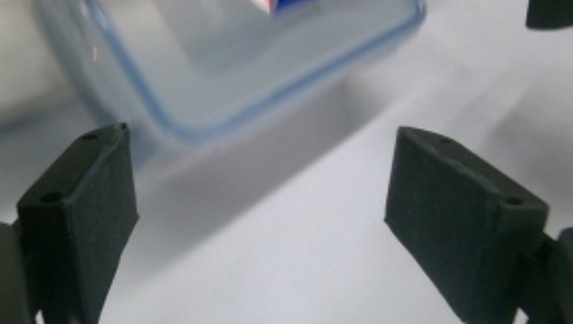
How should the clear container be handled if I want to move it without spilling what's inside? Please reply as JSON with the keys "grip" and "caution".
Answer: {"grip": "Hold it gently by the rim or side walls", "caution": "Keep it level and avoid squeezing hard, so the contents don't slide or tip out"}
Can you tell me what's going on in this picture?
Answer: A blurry close-up shows two black gripper fingers over a white surface, with a clear, blue-rimmed container holding something at the top.
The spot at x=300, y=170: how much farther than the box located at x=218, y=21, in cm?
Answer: 7.8 centimeters
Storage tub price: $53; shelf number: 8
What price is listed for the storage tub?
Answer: $53
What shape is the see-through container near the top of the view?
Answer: It looks roughly rectangular with rounded corners.
